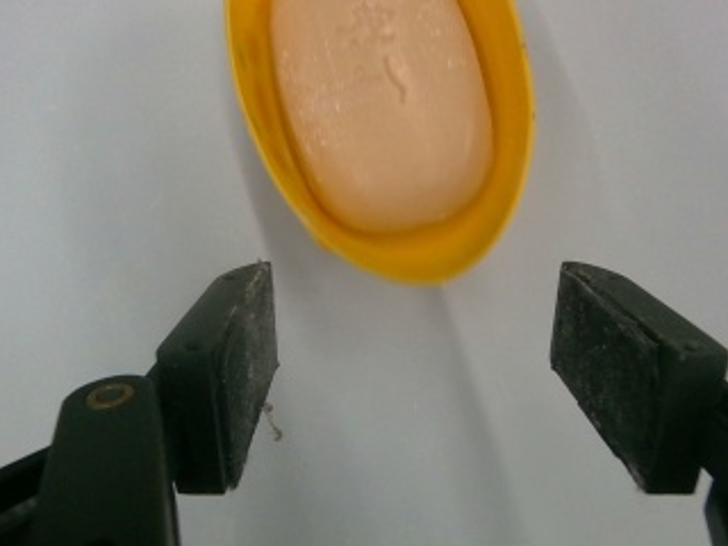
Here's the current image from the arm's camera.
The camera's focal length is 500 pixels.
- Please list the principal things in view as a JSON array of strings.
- ["oval yellow dish", "pale peach bar of soap", "black gripper jaws", "pale grey-white surface"]
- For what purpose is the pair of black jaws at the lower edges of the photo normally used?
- They are normally used to grasp and hold objects.
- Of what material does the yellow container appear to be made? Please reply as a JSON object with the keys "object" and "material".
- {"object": "yellow container", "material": "plastic"}
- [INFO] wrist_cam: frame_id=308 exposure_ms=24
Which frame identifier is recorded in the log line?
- The recorded frame identifier is 308.
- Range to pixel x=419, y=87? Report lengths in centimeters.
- 13.6 cm
